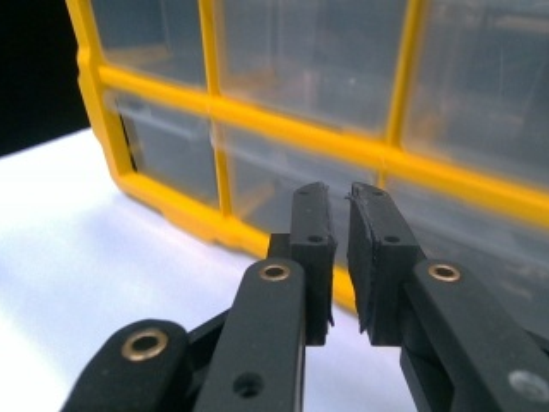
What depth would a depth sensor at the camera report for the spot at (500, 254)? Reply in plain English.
The photo places the spot at (500, 254) at a depth of 17.0 centimetres.
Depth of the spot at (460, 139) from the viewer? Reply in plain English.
From where the picture was taken, the spot at (460, 139) is about 15.9 centimetres away.
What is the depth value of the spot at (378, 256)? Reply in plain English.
From the viewpoint of this photo, the spot at (378, 256) is 8.0 centimetres away.
